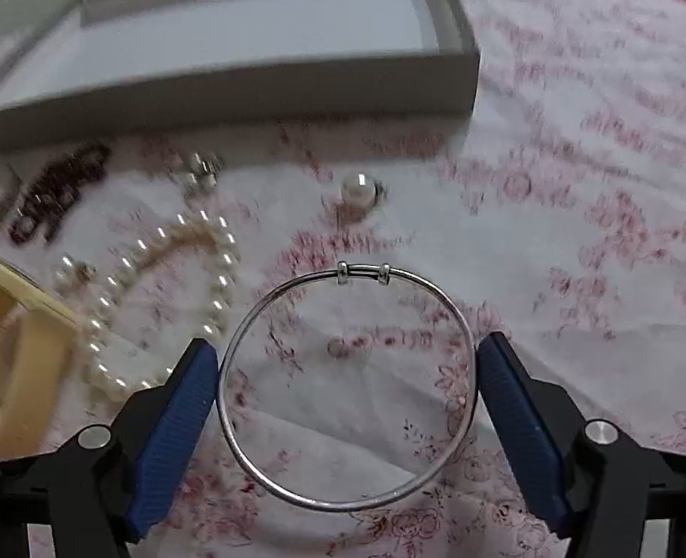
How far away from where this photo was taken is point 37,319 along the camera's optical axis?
12.7cm

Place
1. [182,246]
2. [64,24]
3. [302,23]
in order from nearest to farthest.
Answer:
1. [182,246]
2. [302,23]
3. [64,24]

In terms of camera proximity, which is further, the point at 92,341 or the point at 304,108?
the point at 304,108

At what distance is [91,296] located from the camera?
0.548 ft

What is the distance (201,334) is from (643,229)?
17.7 centimetres

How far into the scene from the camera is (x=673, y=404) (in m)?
0.120

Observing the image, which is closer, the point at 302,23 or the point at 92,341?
the point at 92,341

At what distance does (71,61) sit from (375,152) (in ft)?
0.939

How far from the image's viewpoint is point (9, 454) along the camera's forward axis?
0.387ft

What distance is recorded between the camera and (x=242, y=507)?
0.395ft

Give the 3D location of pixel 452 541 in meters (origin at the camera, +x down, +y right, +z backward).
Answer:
(0.073, 0.029, -0.110)

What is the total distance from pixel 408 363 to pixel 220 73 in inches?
5.90

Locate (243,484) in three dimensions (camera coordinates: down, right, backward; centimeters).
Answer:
(6.1, -2.9, -12.5)

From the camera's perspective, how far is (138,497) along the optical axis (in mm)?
62

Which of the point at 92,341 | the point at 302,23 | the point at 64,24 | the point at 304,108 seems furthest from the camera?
the point at 64,24

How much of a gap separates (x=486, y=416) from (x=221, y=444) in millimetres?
80

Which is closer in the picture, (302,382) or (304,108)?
(302,382)

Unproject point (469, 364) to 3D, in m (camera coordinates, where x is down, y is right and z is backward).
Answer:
(0.027, 0.039, -0.137)

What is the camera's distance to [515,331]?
0.471 ft

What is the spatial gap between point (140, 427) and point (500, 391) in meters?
0.072

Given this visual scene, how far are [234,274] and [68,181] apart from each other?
118 millimetres

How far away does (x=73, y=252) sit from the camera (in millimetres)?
181

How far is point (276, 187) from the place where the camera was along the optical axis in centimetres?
19.1
